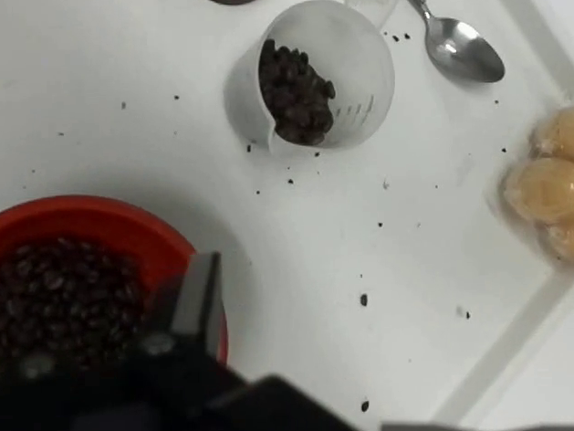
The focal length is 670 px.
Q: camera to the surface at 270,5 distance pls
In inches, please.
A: 17.1 inches.
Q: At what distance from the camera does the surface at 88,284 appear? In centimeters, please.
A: 38.8 centimeters.
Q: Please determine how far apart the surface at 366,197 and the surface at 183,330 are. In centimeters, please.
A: 34.8 centimeters.
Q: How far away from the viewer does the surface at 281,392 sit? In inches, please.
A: 3.9 inches.
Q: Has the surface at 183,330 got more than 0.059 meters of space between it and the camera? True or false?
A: True.
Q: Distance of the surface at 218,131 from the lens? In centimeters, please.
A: 42.1 centimeters.
